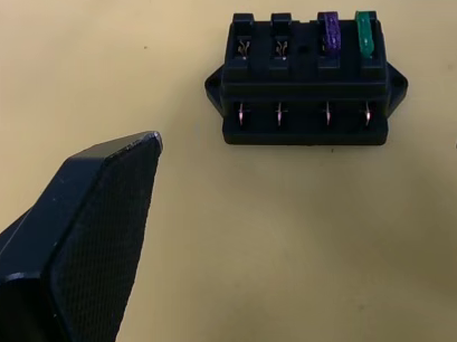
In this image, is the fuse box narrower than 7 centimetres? Yes
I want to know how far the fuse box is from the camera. 14.9 centimetres
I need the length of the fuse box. 7.7 centimetres
